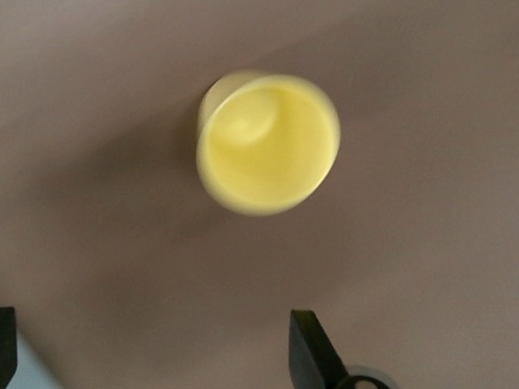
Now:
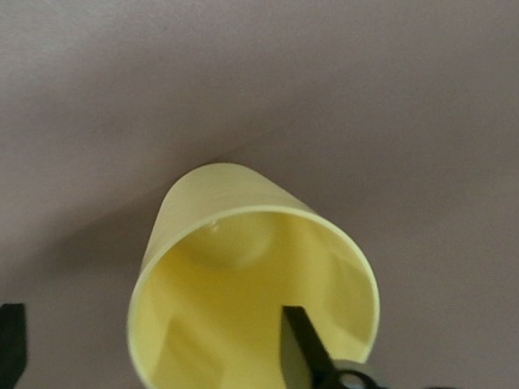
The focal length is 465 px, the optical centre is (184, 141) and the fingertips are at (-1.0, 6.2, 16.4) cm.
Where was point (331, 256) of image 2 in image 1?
[316, 126]
